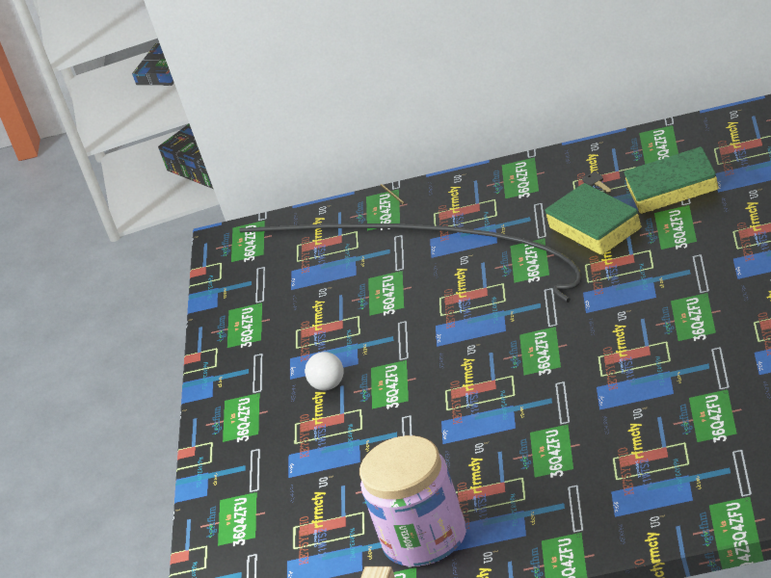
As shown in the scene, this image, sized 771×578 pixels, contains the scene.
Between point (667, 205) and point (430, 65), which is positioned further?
point (430, 65)

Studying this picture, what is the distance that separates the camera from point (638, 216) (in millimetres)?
2937

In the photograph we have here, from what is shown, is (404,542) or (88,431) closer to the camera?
(404,542)

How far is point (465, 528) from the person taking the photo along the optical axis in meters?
2.606

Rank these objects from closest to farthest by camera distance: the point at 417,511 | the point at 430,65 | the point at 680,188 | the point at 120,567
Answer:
the point at 417,511
the point at 680,188
the point at 430,65
the point at 120,567

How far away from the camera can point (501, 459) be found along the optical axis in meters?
2.688

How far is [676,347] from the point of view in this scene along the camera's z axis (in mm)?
2760

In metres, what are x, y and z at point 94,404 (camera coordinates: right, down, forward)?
(-0.464, 0.184, 4.091)

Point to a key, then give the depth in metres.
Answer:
(596, 180), 3.042 metres

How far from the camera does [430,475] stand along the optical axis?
99.78 inches

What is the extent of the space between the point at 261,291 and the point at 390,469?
54.8cm

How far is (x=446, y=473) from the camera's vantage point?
2559mm

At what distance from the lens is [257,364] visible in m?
2.934

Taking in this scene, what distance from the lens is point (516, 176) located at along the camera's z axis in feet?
10.164

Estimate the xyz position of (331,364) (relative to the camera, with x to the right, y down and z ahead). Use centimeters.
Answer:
(-6.0, 8.4, 283.6)

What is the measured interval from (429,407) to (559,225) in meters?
0.311

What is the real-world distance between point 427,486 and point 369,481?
5.8 cm

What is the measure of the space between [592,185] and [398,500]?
64.6cm
